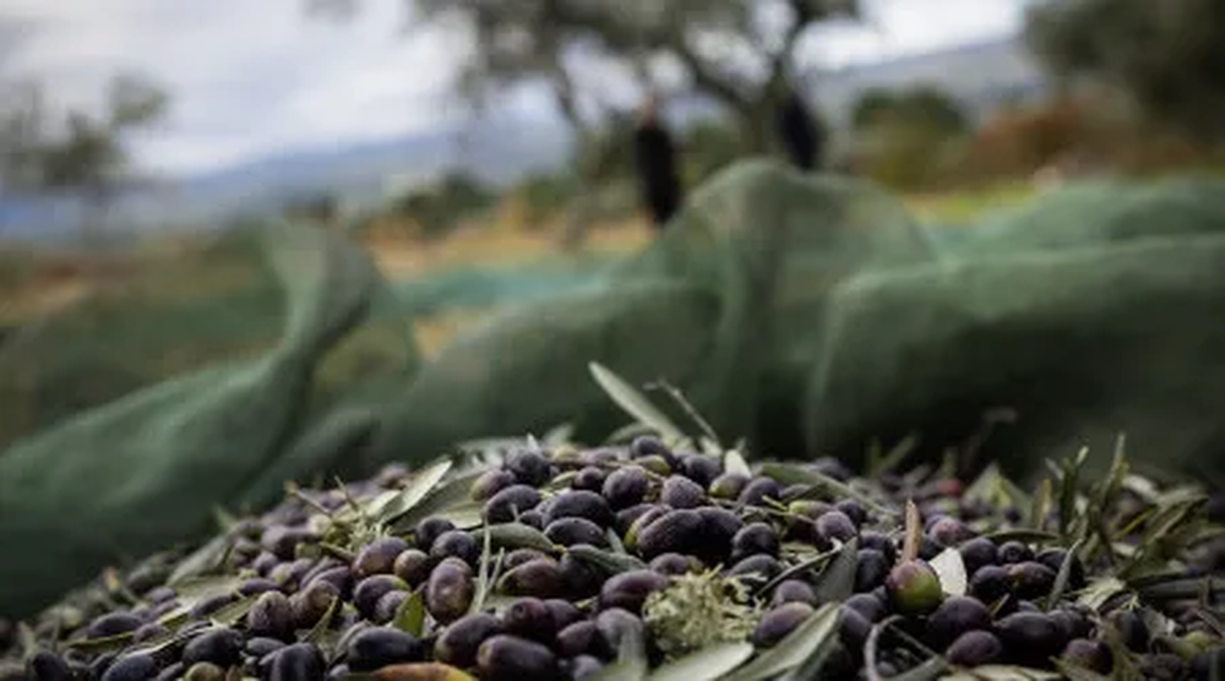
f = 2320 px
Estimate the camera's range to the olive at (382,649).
I'd estimate 63.2 centimetres.

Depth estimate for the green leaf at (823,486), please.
I'd say 74.6 centimetres.

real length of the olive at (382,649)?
Estimated 2.1 centimetres.

